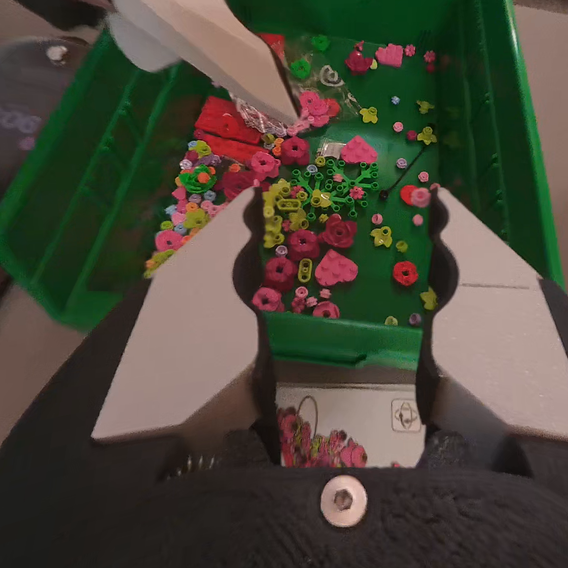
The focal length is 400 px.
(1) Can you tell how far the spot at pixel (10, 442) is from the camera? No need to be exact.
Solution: approximately 7 cm
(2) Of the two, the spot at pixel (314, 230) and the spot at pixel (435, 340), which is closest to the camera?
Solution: the spot at pixel (435, 340)
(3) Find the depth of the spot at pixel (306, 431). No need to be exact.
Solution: approximately 22 cm
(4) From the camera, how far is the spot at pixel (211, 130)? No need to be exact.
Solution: approximately 28 cm
